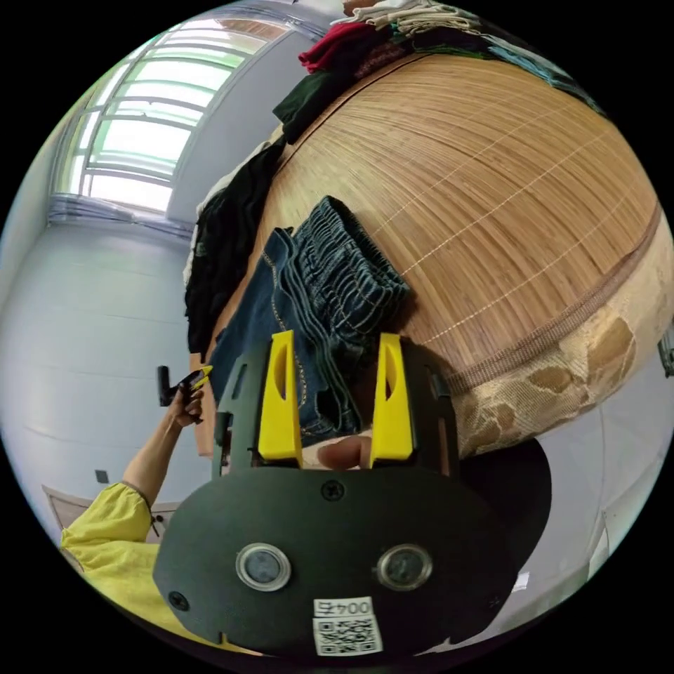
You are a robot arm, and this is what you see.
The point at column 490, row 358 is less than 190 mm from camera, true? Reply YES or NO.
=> YES
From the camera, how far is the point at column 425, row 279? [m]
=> I'd say 0.139 m.
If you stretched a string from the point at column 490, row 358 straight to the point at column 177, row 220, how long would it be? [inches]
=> ~99.5 in
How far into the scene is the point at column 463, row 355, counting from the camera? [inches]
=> 4.5 in or so.
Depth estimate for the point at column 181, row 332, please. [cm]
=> Looks like 142.3 cm.
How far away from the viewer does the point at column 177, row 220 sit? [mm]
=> Estimated at 1410 mm.
